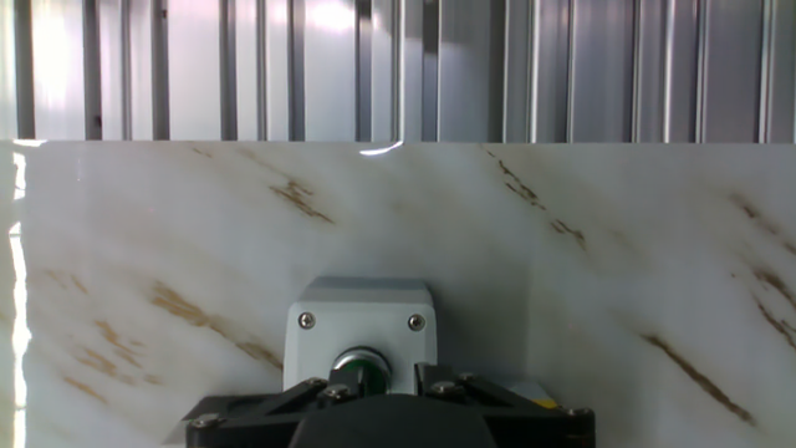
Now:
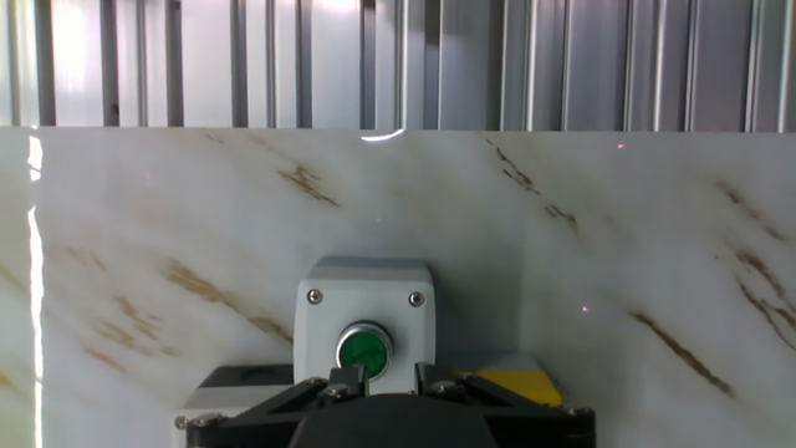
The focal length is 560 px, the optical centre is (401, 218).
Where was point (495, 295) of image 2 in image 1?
[499, 317]
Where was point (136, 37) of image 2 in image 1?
[120, 48]
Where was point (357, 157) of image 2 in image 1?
[353, 171]
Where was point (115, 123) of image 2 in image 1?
[97, 137]
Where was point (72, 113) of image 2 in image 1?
[52, 126]
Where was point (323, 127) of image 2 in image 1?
[317, 139]
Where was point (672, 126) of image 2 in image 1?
[682, 137]
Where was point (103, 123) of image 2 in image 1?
[85, 137]
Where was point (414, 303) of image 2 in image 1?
[414, 326]
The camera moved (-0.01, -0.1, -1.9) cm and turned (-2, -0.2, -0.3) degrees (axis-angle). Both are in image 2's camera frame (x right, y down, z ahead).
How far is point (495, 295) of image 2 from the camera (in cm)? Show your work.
In image 1: (499, 317)
Lens distortion: small
Corrected for the turn = (499, 317) rotated by (2, 0.2, 0.3) degrees = (500, 298)
Disparity in x = 500 - 495 = 5 px, too small to triangulate
Depth ≈ 36.2 cm
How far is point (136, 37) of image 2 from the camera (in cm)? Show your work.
In image 1: (120, 48)
Lens distortion: small
Corrected for the turn = (120, 48) rotated by (2, 0.2, 0.3) degrees = (120, 25)
Disparity in x = 120 - 136 = -16 px
Pixels from centre = 120 - 401 = -281 px
Depth = (focal length · move right - pixels from centre · move ahead) / disparity = (560 · (-0.01) - (-281) · (-1.9)) / (-16) = (-5.6 - 533.9) / (-16) = -539.5 / (-16) = 33.7 cm
